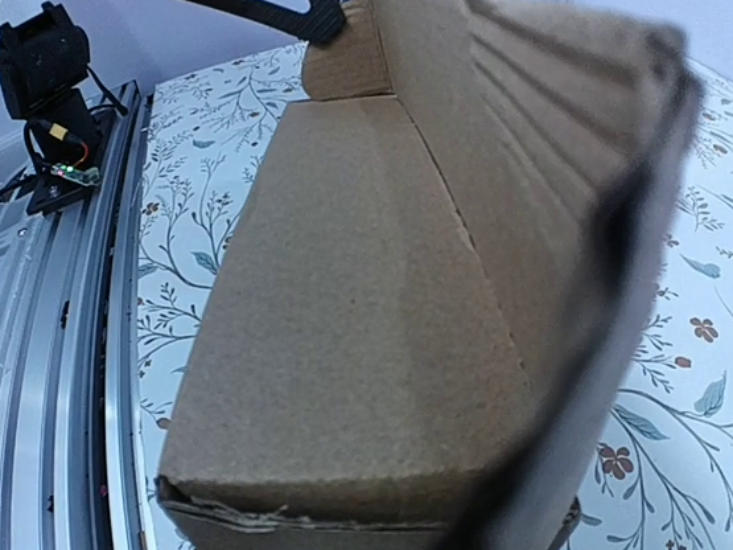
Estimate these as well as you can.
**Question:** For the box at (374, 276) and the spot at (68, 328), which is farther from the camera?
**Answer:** The spot at (68, 328)

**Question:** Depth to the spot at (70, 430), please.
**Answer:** 183 mm

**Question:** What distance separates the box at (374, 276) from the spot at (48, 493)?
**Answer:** 200 mm

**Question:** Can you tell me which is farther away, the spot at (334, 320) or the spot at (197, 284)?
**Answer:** The spot at (197, 284)

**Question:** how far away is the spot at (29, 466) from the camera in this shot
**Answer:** 166 mm

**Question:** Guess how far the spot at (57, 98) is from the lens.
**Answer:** 328 mm

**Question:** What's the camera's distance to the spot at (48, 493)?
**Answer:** 158 mm

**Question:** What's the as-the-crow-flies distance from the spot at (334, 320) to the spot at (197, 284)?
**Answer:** 198 mm

